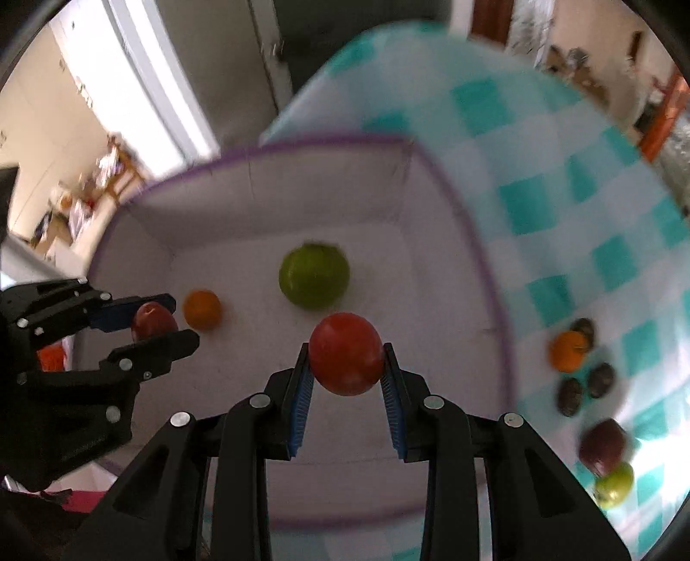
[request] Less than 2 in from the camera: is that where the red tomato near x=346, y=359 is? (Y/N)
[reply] N.
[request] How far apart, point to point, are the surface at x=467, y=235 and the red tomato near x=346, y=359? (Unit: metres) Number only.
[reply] 0.113
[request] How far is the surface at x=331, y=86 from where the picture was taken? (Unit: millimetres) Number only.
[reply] 195
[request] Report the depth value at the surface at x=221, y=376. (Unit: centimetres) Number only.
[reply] 23.1
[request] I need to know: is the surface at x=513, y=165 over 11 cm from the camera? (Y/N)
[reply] Y.
